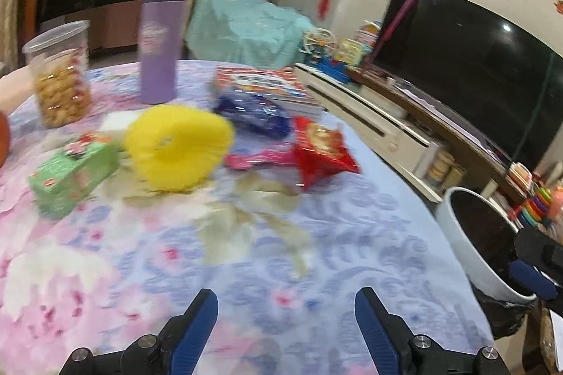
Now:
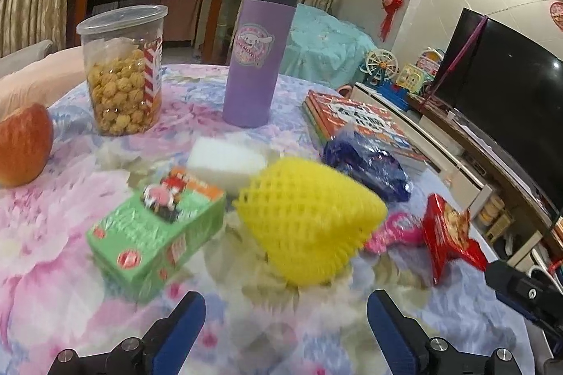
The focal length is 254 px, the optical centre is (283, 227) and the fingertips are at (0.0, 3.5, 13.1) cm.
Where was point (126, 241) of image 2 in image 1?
[49, 175]
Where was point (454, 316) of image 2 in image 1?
[333, 219]
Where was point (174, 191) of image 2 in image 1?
[84, 144]
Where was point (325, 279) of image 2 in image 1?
[185, 187]
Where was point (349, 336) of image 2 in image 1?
[203, 227]
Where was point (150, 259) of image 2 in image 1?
[61, 180]
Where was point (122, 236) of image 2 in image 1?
[47, 173]
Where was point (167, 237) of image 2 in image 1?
[73, 167]
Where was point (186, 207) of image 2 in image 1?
[90, 151]
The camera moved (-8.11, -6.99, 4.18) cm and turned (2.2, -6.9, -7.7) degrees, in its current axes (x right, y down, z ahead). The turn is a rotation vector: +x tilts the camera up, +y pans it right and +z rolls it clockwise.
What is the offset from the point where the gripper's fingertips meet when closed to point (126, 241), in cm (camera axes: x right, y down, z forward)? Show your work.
Match in image 1: (49, 175)
Lens distortion: too large to triangulate
Depth: about 12.1 cm
Right of the camera: about -8.7 cm
Down from the camera: about 0.8 cm
Offset = (right, down, depth) - fingertips = (-8.7, 0.8, 12.1) - (0.0, 3.5, 13.1) = (-8.7, -2.7, -1.0) cm
Between the fingers? no
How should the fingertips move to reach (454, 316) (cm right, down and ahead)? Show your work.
Match in image 1: (333, 219)
Lens distortion: too large to triangulate
Depth: about 17.8 cm
Right of the camera: about 15.3 cm
Down from the camera: about 7.9 cm
Offset = (right, down, depth) - fingertips = (15.3, 7.9, 17.8) - (0.0, 3.5, 13.1) = (15.3, 4.4, 4.7) cm
Between the fingers? no
